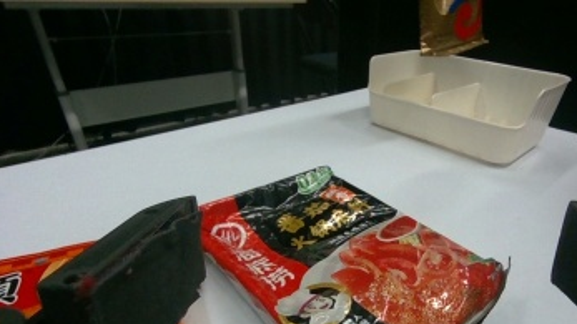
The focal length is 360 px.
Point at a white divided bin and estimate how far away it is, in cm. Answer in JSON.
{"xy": [474, 105], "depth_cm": 53.1}
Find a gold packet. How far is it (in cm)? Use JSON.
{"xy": [451, 17], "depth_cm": 38.9}
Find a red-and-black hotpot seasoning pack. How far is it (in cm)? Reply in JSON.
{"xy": [374, 294], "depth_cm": 19.3}
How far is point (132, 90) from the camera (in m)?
1.57
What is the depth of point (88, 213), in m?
0.31
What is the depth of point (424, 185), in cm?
38.4
